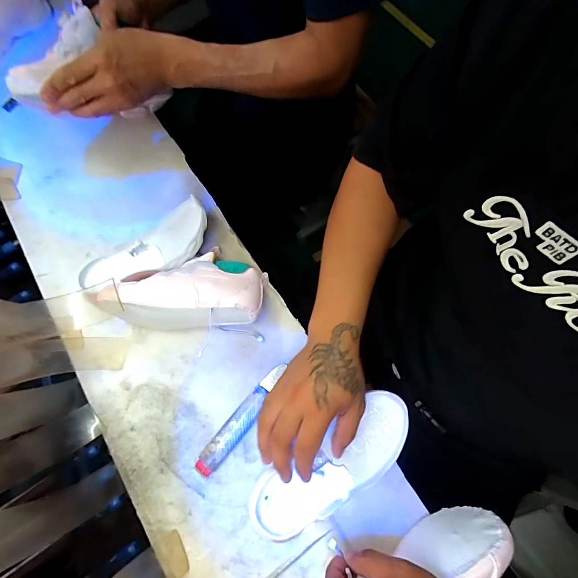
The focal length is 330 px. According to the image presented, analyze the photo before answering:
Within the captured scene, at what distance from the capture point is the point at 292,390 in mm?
346

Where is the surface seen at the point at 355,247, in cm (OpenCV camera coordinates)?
(8.0, -5.0, 39.3)

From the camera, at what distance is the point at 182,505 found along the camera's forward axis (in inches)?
15.80

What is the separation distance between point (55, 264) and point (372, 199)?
0.481 metres

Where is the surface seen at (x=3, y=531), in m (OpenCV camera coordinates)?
(-0.234, 0.199, 0.268)

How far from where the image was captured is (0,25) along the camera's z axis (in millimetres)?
632

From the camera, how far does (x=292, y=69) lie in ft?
1.510

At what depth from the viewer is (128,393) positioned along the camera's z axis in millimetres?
444

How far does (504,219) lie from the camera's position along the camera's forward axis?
25.6 centimetres

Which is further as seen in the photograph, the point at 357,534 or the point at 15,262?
the point at 15,262

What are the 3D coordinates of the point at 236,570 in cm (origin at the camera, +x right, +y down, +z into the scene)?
(-6.1, 32.8, 38.1)

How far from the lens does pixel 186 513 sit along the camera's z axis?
1.308ft

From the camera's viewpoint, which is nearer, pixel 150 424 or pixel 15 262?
pixel 150 424

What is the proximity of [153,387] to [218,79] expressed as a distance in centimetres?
43.6

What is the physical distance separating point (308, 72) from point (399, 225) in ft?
0.873

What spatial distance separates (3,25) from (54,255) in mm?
510

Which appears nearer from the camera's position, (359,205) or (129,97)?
(359,205)

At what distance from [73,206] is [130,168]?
11.4 cm

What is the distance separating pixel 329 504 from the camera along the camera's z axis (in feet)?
1.217

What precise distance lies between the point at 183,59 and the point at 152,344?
1.281ft

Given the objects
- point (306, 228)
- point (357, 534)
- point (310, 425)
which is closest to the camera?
point (310, 425)

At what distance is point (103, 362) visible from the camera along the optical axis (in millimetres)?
457

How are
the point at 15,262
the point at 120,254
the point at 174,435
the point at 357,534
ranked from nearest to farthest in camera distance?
1. the point at 357,534
2. the point at 174,435
3. the point at 120,254
4. the point at 15,262
